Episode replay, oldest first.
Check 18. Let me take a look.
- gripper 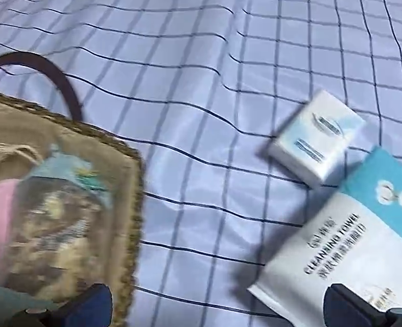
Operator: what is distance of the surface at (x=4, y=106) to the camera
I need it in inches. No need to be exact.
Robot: Approximately 8in
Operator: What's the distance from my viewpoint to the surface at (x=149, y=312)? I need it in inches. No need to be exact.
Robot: Approximately 10in
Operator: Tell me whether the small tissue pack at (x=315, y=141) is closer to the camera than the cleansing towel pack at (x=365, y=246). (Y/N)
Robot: N
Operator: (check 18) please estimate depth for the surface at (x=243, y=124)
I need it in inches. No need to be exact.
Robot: Approximately 13in
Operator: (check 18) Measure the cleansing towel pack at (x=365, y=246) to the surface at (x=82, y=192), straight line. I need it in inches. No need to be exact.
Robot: Approximately 7in
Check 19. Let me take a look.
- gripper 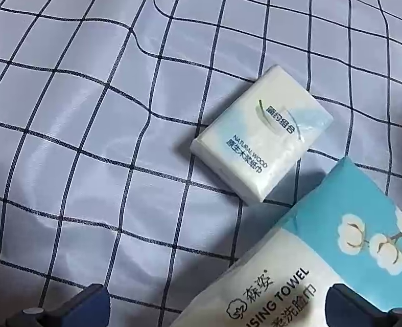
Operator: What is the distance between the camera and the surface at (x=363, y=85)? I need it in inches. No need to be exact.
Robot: Approximately 10in
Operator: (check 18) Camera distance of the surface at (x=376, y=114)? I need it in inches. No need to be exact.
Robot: Approximately 13in
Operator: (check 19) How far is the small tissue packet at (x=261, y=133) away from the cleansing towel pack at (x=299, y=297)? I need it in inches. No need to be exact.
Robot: Approximately 4in
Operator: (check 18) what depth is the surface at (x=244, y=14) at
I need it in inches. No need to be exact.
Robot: Approximately 16in
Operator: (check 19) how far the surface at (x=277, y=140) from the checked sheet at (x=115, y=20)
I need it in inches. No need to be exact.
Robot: Approximately 5in
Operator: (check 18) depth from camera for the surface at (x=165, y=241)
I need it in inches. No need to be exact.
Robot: Approximately 11in
